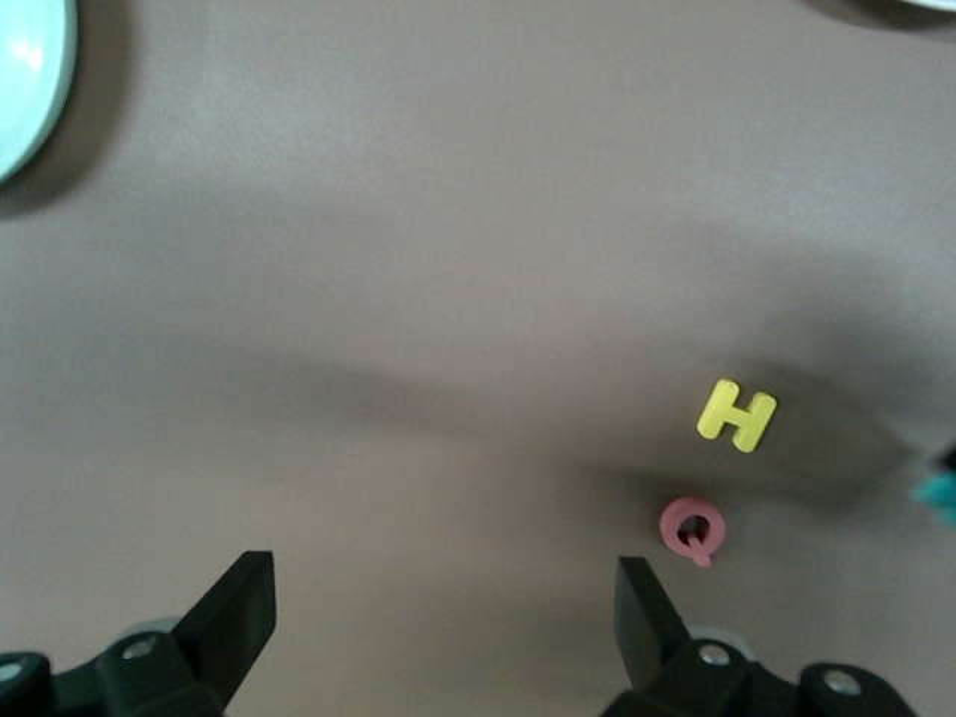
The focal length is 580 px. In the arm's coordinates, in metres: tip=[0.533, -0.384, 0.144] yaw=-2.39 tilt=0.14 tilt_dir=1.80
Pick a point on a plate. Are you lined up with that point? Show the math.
Plate: at (38, 29)
Going straight down, the gripper lands at: (483, 420)
Error right in the image: about -0.208 m
Error up in the image: about 0.197 m
Image right, in the arm's axes = (cos(yaw), sin(yaw)) = (cos(-2.39), sin(-2.39)) = (-0.731, -0.683)
Image up, in the arm's axes = (-sin(yaw), cos(yaw)) = (0.683, -0.731)
Move = error right * image right + error up * image up = -0.208 * (-0.731, -0.683) + 0.197 * (0.683, -0.731) = (0.287, -0.002) m
New position = tip + move = (0.533, -0.384) + (0.287, -0.002) = (0.820, -0.386) m
Distance to move = sqrt(0.287^2 + (-0.002)^2) = 0.287 m
Lined up (within 0.02 m)? 0.287 >= 0.02, so no
